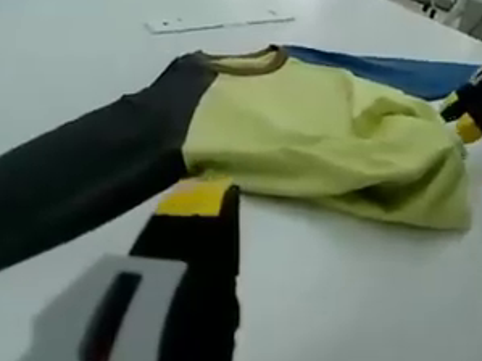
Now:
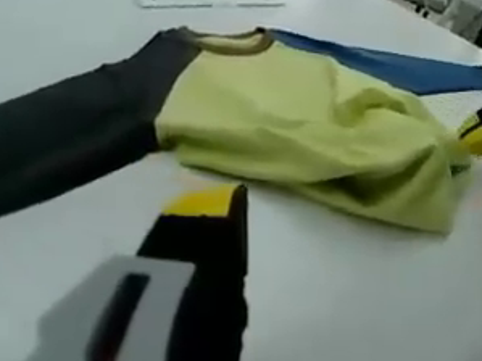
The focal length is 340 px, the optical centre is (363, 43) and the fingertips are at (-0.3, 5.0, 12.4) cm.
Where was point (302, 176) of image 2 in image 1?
[327, 190]
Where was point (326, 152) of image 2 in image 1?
[348, 165]
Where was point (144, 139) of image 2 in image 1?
[171, 167]
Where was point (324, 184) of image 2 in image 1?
[349, 195]
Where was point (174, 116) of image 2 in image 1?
[199, 142]
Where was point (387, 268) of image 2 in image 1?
[411, 271]
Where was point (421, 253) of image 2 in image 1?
[443, 253]
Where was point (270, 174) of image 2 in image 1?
[295, 191]
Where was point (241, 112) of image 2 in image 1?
[262, 132]
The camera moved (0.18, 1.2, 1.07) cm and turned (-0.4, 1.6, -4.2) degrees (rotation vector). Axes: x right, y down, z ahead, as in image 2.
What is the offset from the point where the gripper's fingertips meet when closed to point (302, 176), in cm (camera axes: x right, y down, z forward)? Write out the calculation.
Match in image 1: (327, 190)
Lens distortion: too large to triangulate
Depth ~ 23.7 cm
Right of the camera ~ -4.6 cm
Down from the camera ~ 9.9 cm
From the fingertips = (right, down, depth) - fingertips = (-4.6, 9.9, 23.7) - (-0.3, 5.0, 12.4) = (-4.3, 4.9, 11.3) cm
Between the fingers? no
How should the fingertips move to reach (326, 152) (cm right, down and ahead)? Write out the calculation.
Match in image 1: (348, 165)
Lens distortion: too large to triangulate
Depth ~ 24.8 cm
Right of the camera ~ -2.8 cm
Down from the camera ~ 8.2 cm
From the fingertips = (right, down, depth) - fingertips = (-2.8, 8.2, 24.8) - (-0.3, 5.0, 12.4) = (-2.5, 3.2, 12.4) cm
Between the fingers? no
